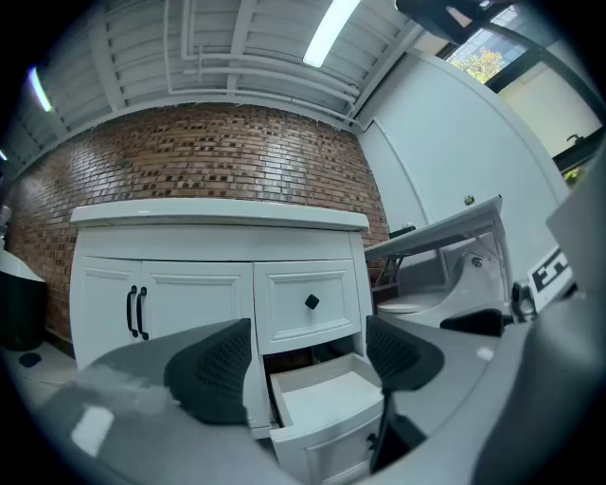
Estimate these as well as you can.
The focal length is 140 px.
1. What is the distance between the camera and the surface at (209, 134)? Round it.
89 cm
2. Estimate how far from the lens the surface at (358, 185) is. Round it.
127 cm
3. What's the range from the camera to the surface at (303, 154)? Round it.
113 cm
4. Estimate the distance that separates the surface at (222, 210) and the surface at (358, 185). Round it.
129 cm
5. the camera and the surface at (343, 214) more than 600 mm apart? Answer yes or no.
No
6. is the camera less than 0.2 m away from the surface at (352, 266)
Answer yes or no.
No
